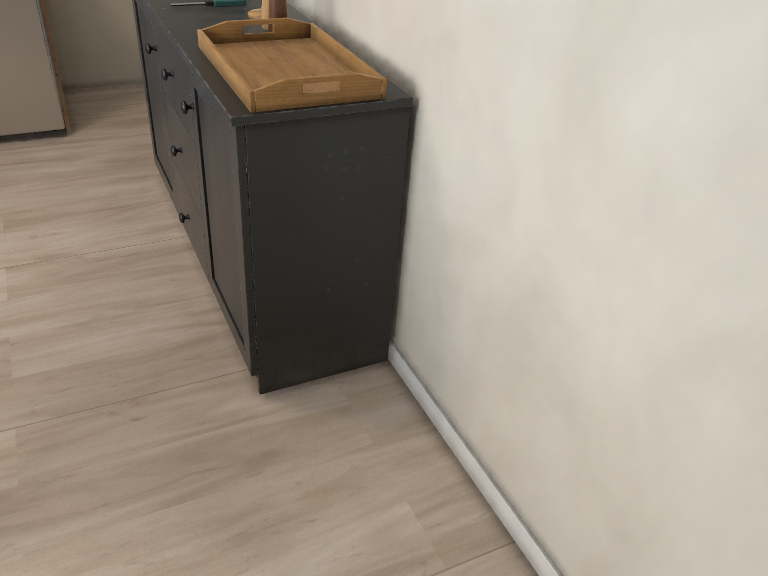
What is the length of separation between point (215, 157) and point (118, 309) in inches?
27.84

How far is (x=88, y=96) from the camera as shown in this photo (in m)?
3.542

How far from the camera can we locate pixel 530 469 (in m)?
1.452

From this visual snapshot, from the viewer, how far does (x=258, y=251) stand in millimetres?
1616

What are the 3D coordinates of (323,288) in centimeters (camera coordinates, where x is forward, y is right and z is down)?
(176.5, -15.5, 0.1)

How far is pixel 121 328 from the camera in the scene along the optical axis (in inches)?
81.32

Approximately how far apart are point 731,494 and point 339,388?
1127mm

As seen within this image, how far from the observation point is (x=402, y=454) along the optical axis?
5.702 ft

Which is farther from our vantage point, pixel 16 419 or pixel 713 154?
pixel 16 419

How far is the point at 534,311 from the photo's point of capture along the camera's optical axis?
132.2cm

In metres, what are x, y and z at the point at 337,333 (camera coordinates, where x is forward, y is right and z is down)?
(1.875, -0.127, 0.124)

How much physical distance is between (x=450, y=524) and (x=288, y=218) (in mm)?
799

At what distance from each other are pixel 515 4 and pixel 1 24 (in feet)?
8.017

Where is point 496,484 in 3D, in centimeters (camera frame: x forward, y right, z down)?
(159.5, 26.1, 45.6)

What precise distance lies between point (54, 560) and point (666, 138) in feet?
4.664

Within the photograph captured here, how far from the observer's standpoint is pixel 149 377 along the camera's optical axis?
190.4cm

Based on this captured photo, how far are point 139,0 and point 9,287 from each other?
3.394 feet

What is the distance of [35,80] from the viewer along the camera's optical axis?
2938 mm

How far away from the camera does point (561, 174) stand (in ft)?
3.834

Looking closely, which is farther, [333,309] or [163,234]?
[163,234]

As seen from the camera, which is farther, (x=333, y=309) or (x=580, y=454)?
(x=333, y=309)

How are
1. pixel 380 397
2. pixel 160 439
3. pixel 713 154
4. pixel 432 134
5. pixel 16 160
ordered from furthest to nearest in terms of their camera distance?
pixel 16 160 > pixel 380 397 > pixel 160 439 > pixel 432 134 > pixel 713 154

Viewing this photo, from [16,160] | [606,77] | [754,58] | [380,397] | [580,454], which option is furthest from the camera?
[16,160]
